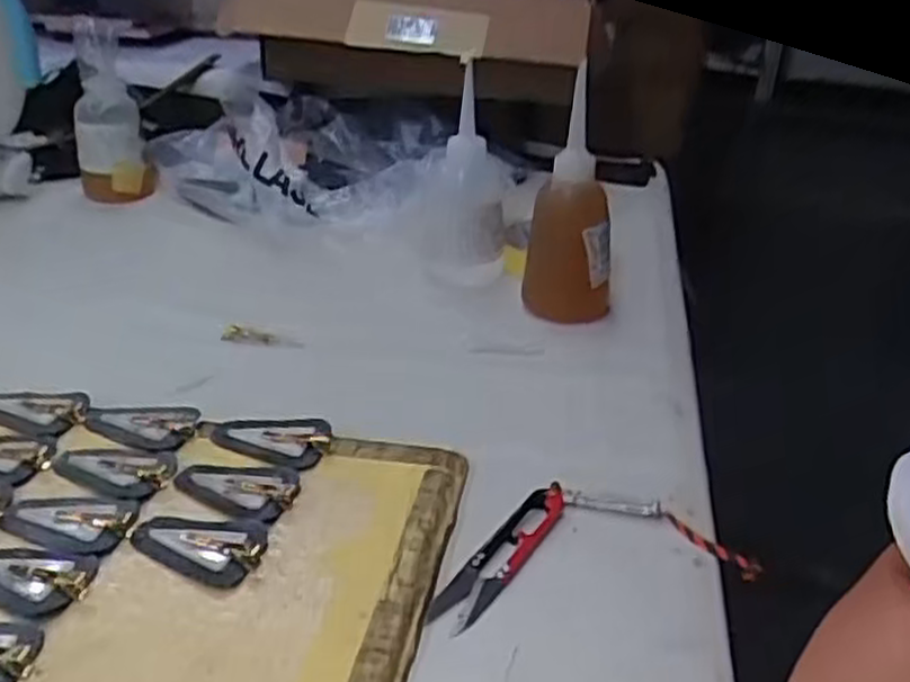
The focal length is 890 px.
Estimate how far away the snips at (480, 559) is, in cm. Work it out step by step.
Edge pixels: (556, 481), (427, 624)
True size ≈ 9.5 cm
Apparent size = √((556 − 427)² + (624 − 481)²) = 193 px
Depth = focal length × true size ÷ apparent size = 890 × 9.5 ÷ 193 = 43.8 cm
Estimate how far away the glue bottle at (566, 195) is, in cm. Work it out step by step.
Edge pixels: (584, 59), (584, 323)
True size ≈ 19.5 cm
Apparent size = 323 − 59 = 264 px
Depth = focal length × true size ÷ apparent size = 890 × 19.5 ÷ 264 = 65.7 cm
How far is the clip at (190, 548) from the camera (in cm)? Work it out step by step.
Edge pixels: (129, 539), (267, 547)
True size ≈ 6.6 cm
Apparent size = √((267 − 129)² + (547 − 539)²) = 138 px
Depth = focal length × true size ÷ apparent size = 890 × 6.6 ÷ 138 = 42.6 cm
